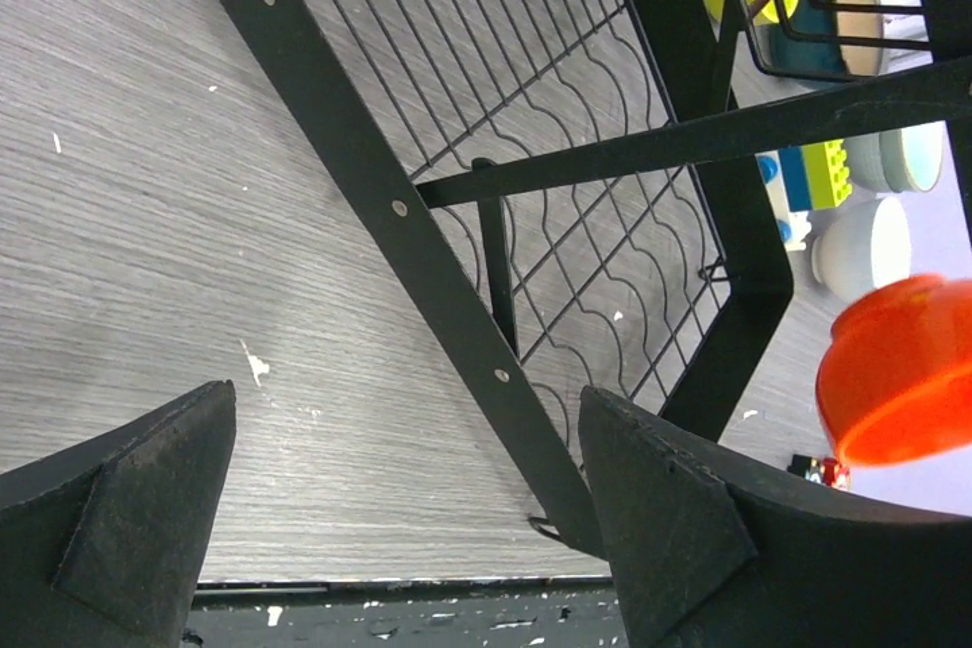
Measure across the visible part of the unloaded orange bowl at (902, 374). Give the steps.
Physical size ~ 8.3 cm
Edge pixels: (901, 281), (901, 462)
Size in the image = 462 - 281 = 181 px
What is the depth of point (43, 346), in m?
0.223
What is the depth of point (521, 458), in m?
0.326
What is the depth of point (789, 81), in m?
0.604
